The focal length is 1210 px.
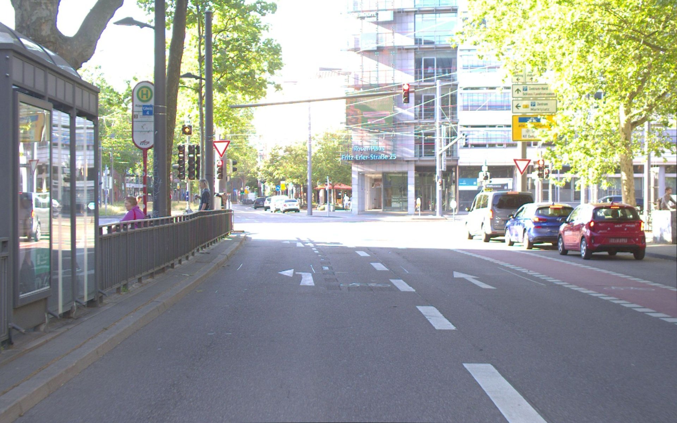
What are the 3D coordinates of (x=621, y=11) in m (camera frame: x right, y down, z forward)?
(9.32, -6.35, 39.50)

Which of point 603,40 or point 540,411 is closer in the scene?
point 540,411

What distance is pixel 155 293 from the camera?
17227mm

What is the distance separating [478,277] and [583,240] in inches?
362

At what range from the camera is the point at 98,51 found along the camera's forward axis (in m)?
16.6

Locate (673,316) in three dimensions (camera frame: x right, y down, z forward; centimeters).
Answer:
(460, 149, 1650)

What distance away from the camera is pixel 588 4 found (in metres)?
39.7

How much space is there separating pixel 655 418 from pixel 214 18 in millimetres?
31598

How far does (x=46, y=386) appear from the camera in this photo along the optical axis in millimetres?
8979

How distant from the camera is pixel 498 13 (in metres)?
51.0

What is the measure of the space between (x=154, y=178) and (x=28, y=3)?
342 inches

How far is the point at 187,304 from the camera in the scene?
1674 centimetres

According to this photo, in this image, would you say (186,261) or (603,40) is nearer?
(186,261)

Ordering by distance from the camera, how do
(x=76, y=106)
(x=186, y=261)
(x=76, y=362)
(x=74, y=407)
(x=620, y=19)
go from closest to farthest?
1. (x=74, y=407)
2. (x=76, y=362)
3. (x=76, y=106)
4. (x=186, y=261)
5. (x=620, y=19)

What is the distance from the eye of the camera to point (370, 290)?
20.3 m

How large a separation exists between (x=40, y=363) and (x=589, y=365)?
5.08 m

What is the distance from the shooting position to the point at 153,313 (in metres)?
14.4

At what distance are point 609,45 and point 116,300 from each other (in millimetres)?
36319

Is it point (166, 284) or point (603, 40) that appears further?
point (603, 40)

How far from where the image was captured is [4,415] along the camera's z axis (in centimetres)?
784

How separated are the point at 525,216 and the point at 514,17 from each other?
14.7m

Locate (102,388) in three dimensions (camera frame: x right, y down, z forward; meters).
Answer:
(-1.85, 1.42, 9.53)

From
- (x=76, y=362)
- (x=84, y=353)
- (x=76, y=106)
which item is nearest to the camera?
(x=76, y=362)
